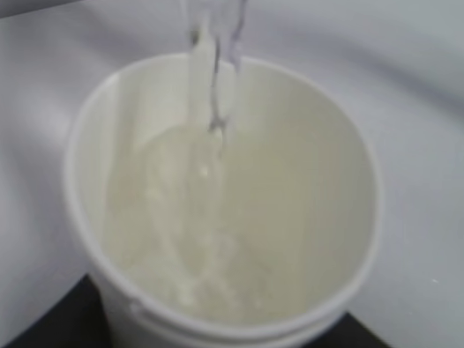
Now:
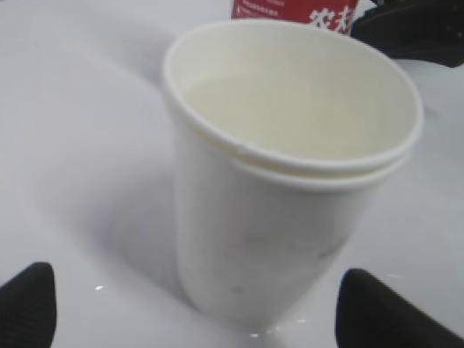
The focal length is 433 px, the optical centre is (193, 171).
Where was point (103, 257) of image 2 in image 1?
hidden
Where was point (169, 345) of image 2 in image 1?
out of view
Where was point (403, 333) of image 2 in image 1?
on the gripper
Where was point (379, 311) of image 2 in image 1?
on the gripper
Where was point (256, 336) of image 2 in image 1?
out of view
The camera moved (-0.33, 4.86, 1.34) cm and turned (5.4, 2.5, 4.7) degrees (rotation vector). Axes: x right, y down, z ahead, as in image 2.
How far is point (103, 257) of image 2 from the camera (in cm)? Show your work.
In image 1: hidden, so can't triangulate
Depth by eye ≈ 16.2 cm
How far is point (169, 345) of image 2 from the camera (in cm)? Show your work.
In image 1: out of view, so can't triangulate
Depth by eye ≈ 13.7 cm
